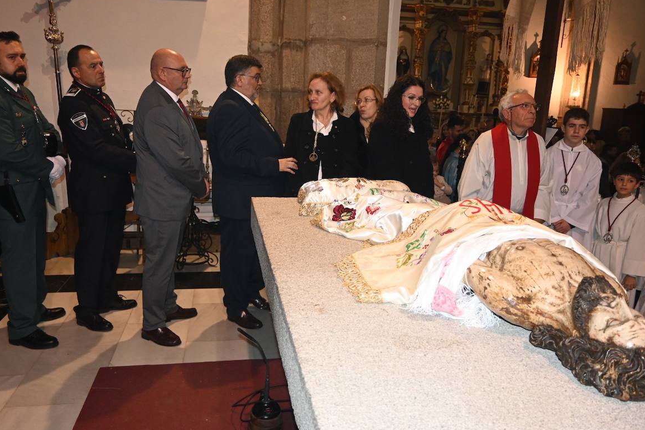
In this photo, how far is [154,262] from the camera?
3.20 meters

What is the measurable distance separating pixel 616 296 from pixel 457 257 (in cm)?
51

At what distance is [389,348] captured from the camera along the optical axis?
1559 millimetres

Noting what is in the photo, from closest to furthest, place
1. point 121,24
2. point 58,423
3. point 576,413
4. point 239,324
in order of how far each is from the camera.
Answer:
point 576,413, point 58,423, point 239,324, point 121,24

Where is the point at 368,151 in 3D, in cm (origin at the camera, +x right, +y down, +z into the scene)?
(33, -45, 360)

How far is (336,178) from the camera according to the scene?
10.5 feet

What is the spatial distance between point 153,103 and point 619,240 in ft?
11.2

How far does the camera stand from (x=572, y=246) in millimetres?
1806

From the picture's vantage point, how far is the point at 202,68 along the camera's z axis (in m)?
5.93

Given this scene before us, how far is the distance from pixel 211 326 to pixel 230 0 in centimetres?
398

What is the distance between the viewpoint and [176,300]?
151 inches

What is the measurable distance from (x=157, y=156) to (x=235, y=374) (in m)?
1.37

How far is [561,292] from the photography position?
1566 millimetres

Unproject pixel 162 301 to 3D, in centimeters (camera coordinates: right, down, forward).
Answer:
(-104, 56, 329)

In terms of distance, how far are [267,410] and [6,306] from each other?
2572 millimetres

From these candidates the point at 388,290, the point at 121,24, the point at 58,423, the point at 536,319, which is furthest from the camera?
the point at 121,24

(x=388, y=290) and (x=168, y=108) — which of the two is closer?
(x=388, y=290)

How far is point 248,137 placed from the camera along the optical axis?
3321mm

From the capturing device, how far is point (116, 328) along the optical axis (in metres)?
3.52

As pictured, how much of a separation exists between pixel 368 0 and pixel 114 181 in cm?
314

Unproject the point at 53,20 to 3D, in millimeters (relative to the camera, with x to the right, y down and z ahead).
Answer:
(-2687, -1939, 5005)

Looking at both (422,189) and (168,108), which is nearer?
(168,108)

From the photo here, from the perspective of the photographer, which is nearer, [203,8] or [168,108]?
[168,108]
